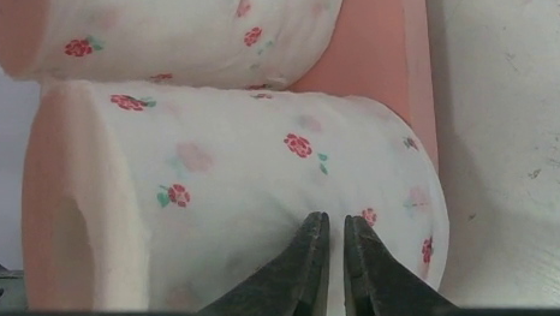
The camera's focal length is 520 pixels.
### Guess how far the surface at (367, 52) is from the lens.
Its depth is about 217 millimeters.

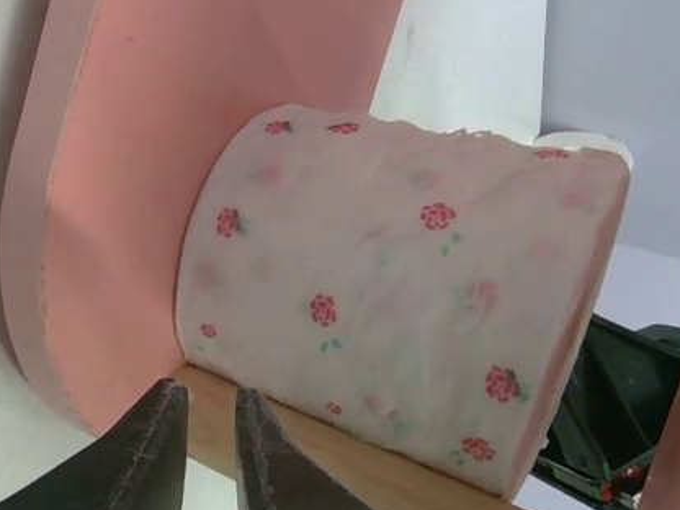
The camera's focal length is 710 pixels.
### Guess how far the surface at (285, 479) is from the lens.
Its depth is about 89 millimeters.

